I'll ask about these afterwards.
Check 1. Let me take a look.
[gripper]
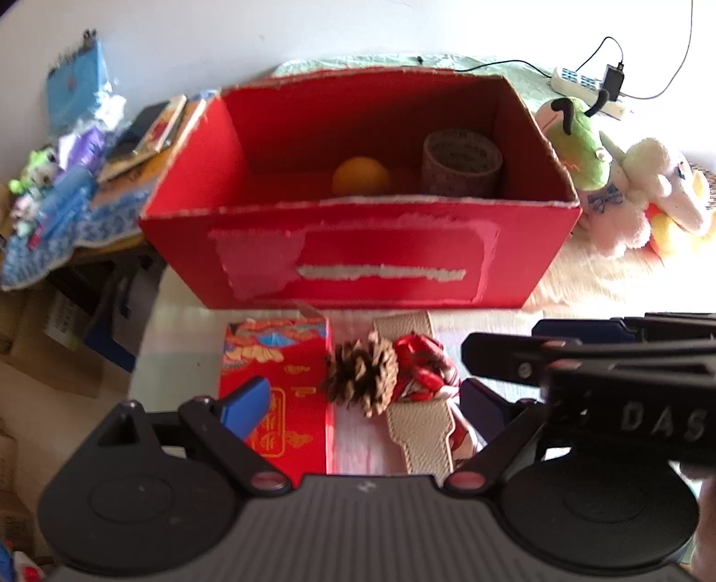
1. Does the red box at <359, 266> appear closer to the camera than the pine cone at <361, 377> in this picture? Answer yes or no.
No
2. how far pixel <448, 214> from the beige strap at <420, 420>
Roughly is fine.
The real-world distance between pixel <448, 214> and the beige strap at <420, 420> is approximately 13 cm.
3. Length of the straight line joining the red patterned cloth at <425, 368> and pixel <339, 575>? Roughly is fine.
As the crow flies, the red patterned cloth at <425, 368> to pixel <339, 575> is 19 cm.
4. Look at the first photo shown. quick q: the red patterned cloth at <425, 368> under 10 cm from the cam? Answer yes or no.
No
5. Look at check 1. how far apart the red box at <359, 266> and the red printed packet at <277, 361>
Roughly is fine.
The segment joining the red box at <359, 266> and the red printed packet at <277, 361> has a length of 9 cm.
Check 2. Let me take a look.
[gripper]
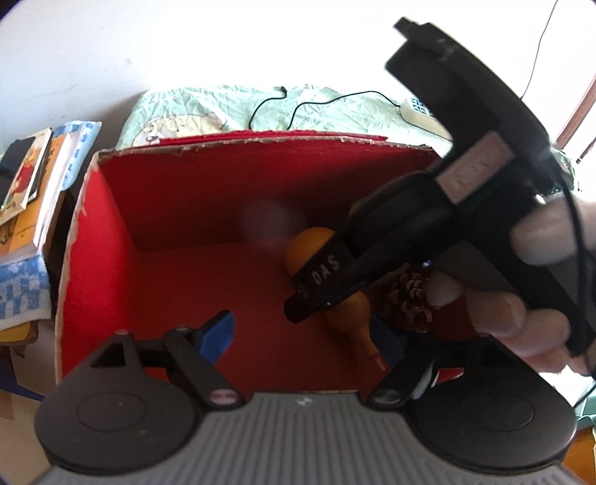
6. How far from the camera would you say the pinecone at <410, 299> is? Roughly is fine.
The distance between the camera and the pinecone at <410, 299> comes out to 24 cm.
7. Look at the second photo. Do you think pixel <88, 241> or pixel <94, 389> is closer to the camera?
Pixel <88, 241> and pixel <94, 389> differ in depth, and the closer of them is pixel <94, 389>.
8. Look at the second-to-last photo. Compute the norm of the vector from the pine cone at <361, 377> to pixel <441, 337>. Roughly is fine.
A straight line from the pine cone at <361, 377> to pixel <441, 337> would be 10 cm long.
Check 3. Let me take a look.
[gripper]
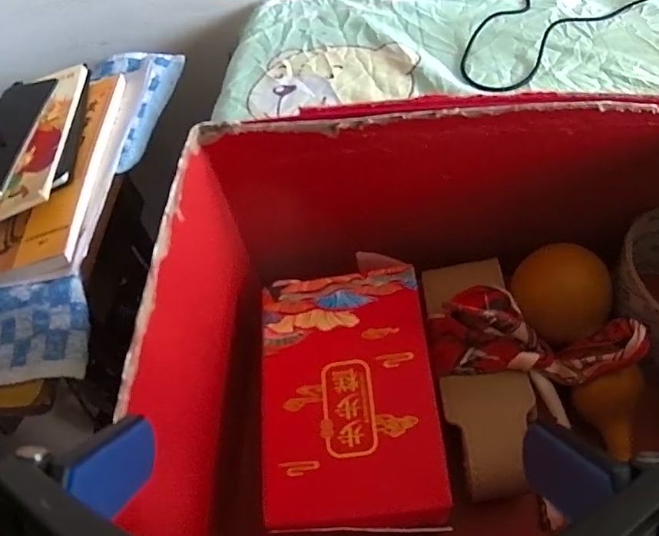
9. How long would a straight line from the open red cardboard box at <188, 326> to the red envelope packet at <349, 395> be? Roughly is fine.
Between the open red cardboard box at <188, 326> and the red envelope packet at <349, 395>, the distance is 8 cm.
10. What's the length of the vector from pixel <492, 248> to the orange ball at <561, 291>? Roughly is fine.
The 3D distance between pixel <492, 248> and the orange ball at <561, 291> comes to 5 cm.
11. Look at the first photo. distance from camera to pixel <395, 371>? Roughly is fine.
Measured from the camera, pixel <395, 371> is 21 cm away.
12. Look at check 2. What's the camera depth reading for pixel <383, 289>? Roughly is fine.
Pixel <383, 289> is at a depth of 26 cm.
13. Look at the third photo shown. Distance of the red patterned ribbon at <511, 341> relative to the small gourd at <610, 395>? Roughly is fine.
The small gourd at <610, 395> and the red patterned ribbon at <511, 341> sit about 6 cm from each other.
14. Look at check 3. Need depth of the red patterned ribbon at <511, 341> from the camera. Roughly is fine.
As far as I can tell, the red patterned ribbon at <511, 341> is 27 cm from the camera.
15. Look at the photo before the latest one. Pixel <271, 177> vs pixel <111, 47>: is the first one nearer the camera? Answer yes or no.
Yes
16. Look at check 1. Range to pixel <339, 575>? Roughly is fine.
Seen from the camera, pixel <339, 575> lies at a depth of 4 cm.
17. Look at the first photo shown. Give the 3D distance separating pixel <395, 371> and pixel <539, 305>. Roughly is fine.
Pixel <539, 305> lies at a distance from pixel <395, 371> of about 16 cm.
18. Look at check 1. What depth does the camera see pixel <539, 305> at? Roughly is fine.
The camera sees pixel <539, 305> at a depth of 27 cm.
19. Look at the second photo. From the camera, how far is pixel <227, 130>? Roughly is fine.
The depth of pixel <227, 130> is 38 cm.
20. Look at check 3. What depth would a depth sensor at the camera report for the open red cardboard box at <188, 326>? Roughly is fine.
In camera coordinates, the open red cardboard box at <188, 326> has a depth of 24 cm.
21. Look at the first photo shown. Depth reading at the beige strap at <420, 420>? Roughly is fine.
The beige strap at <420, 420> appears at a camera distance of 21 cm.
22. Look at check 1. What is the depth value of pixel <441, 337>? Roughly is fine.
The camera is separated from pixel <441, 337> by 27 cm.
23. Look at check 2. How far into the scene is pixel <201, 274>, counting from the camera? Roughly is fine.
The z-distance from the camera to pixel <201, 274> is 25 cm.
